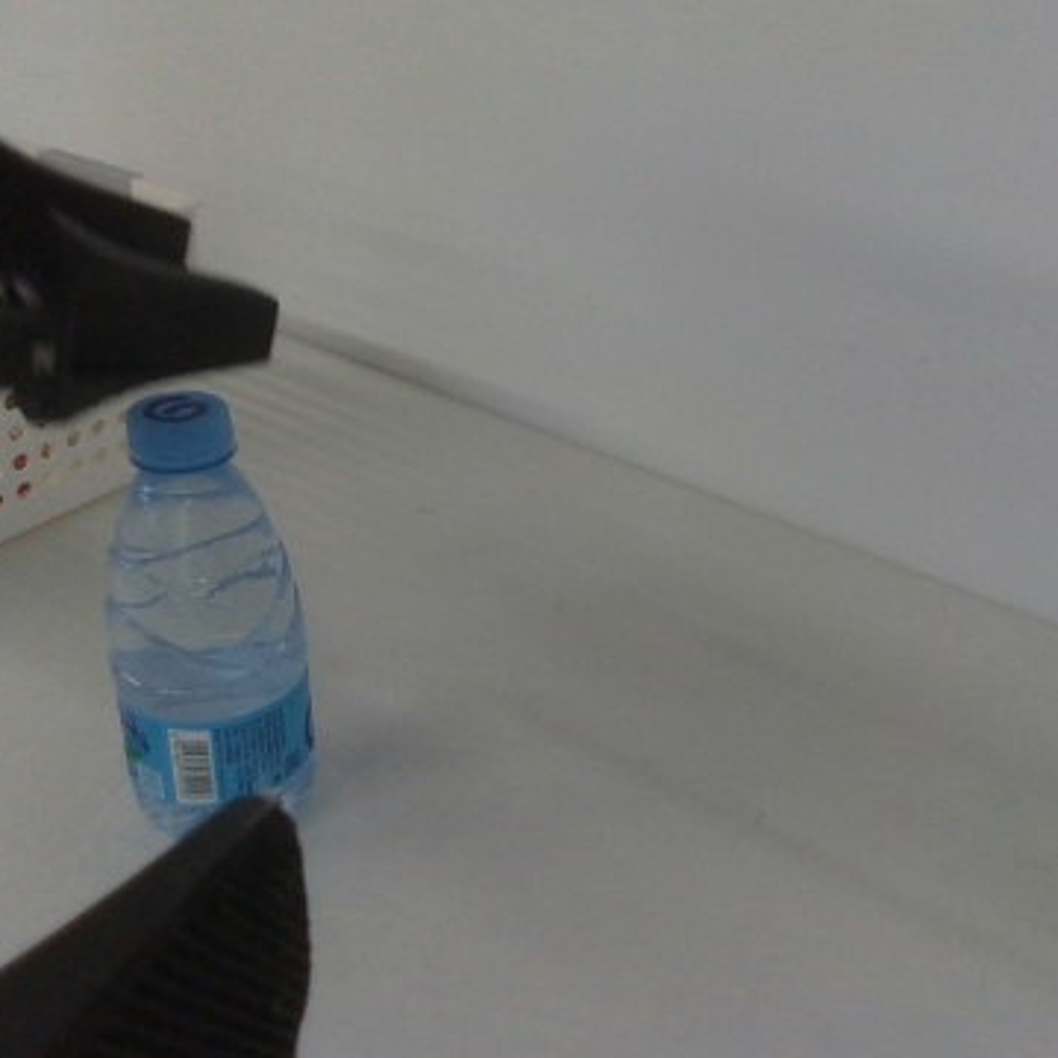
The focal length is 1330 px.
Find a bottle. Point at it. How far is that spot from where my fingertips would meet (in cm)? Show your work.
Where the fingertips would meet: pixel (711, 883), depth ≈ 11.9 cm
Bottle: pixel (210, 665), depth ≈ 44.1 cm
Ahead = object depth - fingertip depth = 44.1 - 11.9 = 32.2 cm
Right of the fingertips ≈ -14.8 cm
Down from the fingertips ≈ 1.4 cm
Straight-line distance = √(ahead² + right² + down²) = √(32.2² + (-14.8)² + 1.4²) = 35.5 cm
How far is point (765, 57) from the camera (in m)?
0.614
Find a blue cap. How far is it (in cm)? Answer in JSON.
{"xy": [183, 442], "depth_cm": 41.0}
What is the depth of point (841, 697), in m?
0.591
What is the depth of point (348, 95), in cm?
77.0
